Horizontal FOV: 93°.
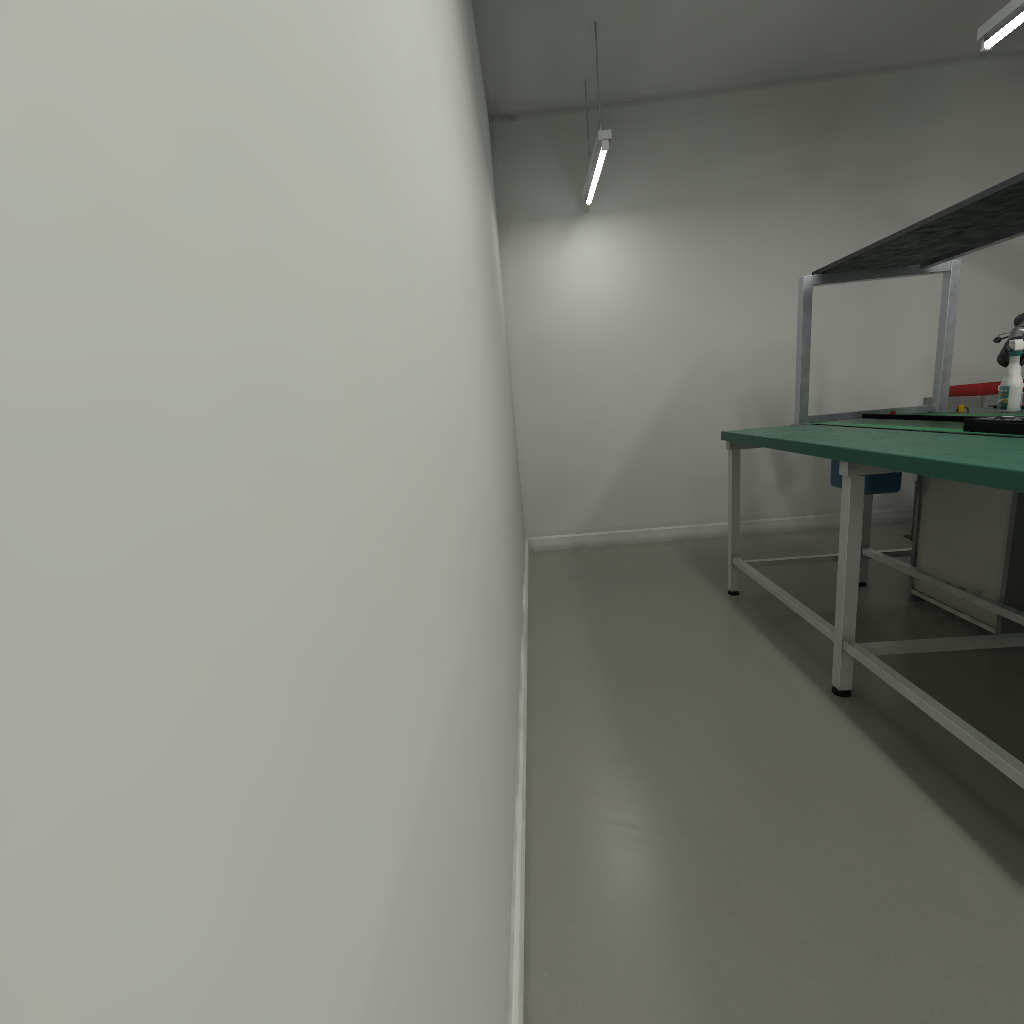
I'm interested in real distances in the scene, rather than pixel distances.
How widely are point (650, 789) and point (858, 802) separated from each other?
46.9cm

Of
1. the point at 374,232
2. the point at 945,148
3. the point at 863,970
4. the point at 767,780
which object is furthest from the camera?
the point at 945,148

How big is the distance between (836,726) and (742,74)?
321.6 cm

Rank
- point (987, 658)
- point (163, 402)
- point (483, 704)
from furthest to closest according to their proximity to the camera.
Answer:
point (987, 658), point (483, 704), point (163, 402)

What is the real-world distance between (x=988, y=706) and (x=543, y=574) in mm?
1886

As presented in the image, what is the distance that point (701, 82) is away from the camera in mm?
2641

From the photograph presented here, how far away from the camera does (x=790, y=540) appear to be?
10.010 feet

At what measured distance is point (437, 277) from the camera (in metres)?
0.627

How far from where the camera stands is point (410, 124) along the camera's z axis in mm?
532

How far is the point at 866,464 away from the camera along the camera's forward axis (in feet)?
4.124

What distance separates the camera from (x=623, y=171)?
282.5 cm

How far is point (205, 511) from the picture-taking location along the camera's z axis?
0.155m

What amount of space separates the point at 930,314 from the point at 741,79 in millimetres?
1749

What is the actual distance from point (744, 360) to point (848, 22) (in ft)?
5.112

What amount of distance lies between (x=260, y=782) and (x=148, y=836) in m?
0.050

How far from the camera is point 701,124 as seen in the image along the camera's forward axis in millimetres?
2760

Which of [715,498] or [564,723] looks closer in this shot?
[564,723]

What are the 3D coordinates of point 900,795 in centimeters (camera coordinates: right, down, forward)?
(91.3, 66.6, 114.1)

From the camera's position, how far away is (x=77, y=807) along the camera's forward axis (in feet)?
0.348

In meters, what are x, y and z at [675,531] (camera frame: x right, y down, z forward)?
(1.096, 0.131, 3.253)

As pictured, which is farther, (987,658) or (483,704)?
(987,658)

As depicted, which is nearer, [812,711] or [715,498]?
[812,711]

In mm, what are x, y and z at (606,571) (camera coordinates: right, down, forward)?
(546, 344, 2805)
